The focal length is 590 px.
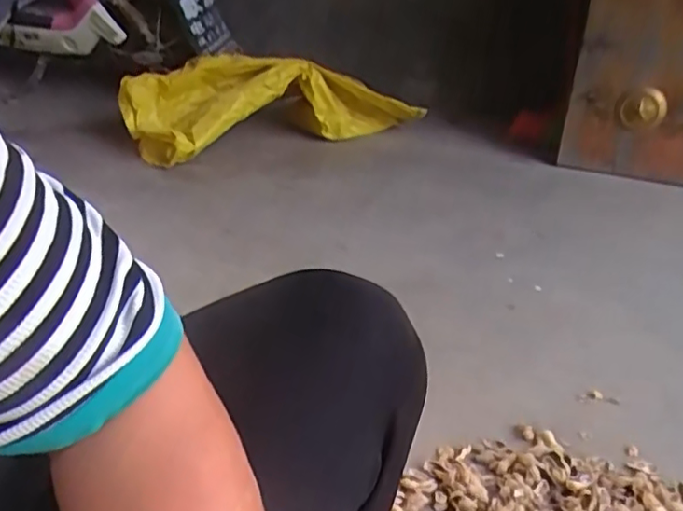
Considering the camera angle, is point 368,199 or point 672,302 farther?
point 368,199

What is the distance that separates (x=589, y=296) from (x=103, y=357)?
0.969 meters

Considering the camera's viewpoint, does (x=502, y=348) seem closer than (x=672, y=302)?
Yes

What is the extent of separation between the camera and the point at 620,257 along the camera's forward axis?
1139 mm

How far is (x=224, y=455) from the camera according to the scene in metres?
0.251

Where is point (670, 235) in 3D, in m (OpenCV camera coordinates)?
(0.694, -0.042, 1.245)

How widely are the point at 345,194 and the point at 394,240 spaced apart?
0.193 metres

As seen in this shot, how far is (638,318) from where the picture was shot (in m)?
1.032

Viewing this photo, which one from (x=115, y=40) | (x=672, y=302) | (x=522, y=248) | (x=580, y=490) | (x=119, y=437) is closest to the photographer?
(x=119, y=437)

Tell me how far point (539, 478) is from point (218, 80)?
1.386 meters

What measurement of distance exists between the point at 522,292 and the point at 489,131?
0.755 m

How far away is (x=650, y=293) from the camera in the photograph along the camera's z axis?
1.090 meters

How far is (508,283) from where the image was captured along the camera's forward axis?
108.5 cm

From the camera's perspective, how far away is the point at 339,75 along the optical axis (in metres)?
1.779

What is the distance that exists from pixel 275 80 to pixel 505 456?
1307 mm

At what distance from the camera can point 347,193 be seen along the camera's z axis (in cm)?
145.6

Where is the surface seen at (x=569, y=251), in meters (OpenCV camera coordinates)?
(0.445, -0.008, 1.151)

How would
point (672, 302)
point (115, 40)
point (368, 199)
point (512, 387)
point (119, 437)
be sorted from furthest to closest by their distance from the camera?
point (115, 40) → point (368, 199) → point (672, 302) → point (512, 387) → point (119, 437)

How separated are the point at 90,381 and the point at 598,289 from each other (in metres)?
0.998

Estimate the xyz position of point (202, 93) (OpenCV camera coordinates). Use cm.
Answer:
(-40.1, -46.9, 170.9)

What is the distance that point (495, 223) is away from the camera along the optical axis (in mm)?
1265

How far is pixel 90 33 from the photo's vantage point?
6.612 feet

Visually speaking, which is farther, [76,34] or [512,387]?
[76,34]
